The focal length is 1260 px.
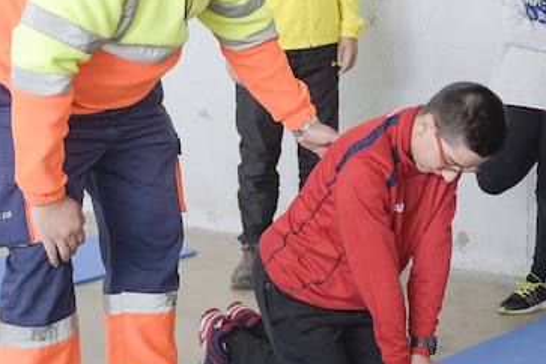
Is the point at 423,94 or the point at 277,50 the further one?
the point at 423,94

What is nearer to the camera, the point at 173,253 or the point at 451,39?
the point at 173,253

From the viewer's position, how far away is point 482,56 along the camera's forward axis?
435 centimetres

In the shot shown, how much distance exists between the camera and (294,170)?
16.0 feet

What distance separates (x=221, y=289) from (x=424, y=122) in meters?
1.82

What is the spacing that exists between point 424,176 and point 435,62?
5.86ft

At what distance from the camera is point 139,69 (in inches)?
100

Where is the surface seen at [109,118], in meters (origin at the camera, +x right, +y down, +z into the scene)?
(-0.35, -0.14, 2.68)

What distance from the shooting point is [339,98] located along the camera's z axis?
4621 mm

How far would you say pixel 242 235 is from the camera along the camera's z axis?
4328mm

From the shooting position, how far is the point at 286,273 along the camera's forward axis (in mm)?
2954

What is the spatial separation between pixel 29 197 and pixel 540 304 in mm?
2135

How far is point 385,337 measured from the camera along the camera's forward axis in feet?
8.79

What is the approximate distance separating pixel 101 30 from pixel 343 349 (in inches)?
41.1

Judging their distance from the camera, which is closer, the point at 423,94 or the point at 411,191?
the point at 411,191

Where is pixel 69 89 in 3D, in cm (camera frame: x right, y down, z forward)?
(-37, -17, 234)

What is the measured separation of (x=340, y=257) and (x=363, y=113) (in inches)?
74.2

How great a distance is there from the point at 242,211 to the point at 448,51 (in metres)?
0.92

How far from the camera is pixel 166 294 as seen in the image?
2875 mm

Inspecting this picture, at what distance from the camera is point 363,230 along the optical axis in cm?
266

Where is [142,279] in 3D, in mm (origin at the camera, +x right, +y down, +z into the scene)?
(-292, 217, 2844)
